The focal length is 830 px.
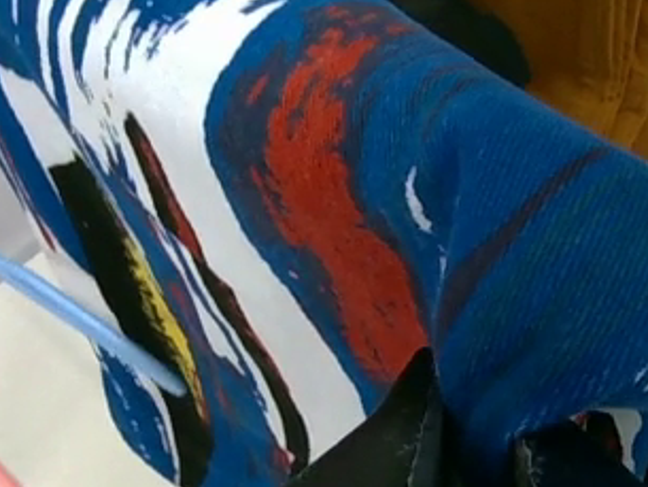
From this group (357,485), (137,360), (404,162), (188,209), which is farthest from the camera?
(137,360)

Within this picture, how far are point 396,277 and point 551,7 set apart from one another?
1.333 feet

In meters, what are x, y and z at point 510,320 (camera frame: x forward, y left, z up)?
(0.105, -0.024, -0.010)

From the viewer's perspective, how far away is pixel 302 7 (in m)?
0.149

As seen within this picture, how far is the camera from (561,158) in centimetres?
11.4

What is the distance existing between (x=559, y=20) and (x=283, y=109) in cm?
39.9

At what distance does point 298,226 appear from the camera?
0.478 feet

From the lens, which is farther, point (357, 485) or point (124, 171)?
point (124, 171)

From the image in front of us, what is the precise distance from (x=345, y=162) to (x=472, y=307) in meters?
0.035

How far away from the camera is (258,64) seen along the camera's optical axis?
0.475ft

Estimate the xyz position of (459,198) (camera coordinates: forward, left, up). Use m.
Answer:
(0.118, -0.019, 0.006)

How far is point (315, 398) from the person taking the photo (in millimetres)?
168

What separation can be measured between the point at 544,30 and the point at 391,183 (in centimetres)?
41.8

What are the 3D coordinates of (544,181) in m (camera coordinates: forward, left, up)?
(0.112, -0.030, 0.009)

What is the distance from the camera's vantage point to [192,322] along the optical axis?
195 mm

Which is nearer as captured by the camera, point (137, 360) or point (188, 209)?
point (188, 209)

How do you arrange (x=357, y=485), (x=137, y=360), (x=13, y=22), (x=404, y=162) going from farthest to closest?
(x=137, y=360)
(x=13, y=22)
(x=404, y=162)
(x=357, y=485)

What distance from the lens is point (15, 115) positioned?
21.3 cm

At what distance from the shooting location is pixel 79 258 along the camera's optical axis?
223 millimetres

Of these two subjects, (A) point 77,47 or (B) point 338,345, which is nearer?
(B) point 338,345

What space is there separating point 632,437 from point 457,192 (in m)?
0.042

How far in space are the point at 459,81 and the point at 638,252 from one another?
0.139 feet

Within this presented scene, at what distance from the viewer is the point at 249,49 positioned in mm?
147
